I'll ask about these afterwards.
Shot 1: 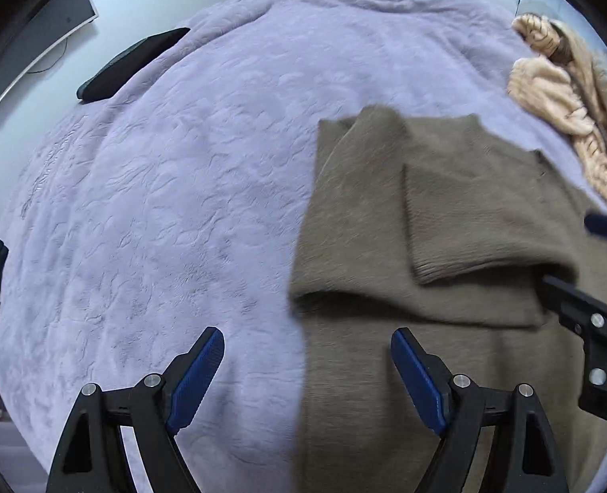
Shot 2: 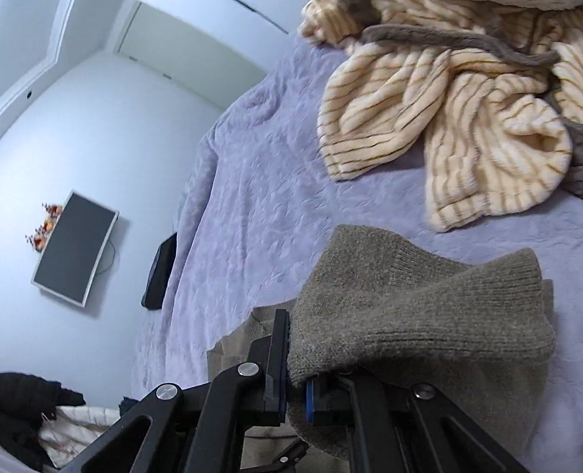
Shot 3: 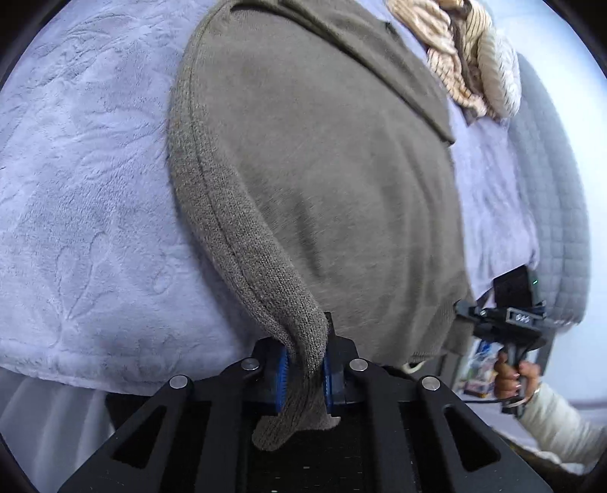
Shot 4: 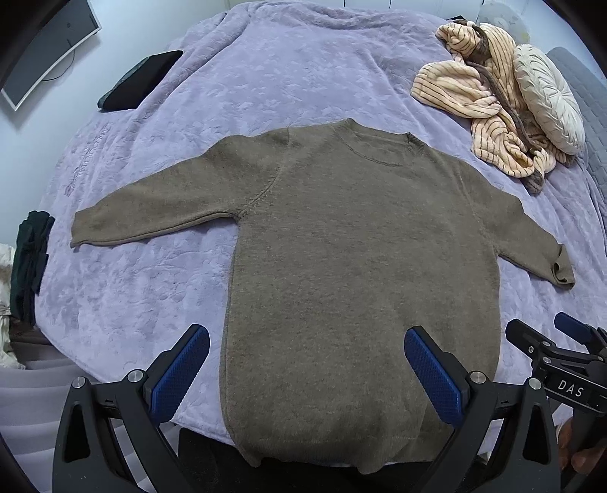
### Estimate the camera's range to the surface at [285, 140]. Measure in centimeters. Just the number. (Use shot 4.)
36.4

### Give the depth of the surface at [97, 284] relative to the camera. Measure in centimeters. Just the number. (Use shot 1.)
15.5

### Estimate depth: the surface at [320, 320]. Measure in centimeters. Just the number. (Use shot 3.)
9.6

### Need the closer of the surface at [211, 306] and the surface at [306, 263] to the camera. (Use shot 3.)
surface at [211, 306]

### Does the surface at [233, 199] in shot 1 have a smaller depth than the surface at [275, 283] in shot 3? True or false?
False

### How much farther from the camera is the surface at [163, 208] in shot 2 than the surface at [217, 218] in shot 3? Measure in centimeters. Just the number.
187.0

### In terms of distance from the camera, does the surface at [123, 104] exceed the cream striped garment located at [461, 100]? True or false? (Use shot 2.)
True

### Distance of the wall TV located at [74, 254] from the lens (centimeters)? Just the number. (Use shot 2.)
131.1

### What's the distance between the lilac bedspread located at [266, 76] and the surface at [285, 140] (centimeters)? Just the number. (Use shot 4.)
25.6

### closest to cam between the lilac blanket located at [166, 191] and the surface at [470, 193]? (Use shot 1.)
surface at [470, 193]

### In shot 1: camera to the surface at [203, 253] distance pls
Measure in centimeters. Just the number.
16.3

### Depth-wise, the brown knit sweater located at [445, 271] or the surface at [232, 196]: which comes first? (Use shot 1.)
brown knit sweater located at [445, 271]

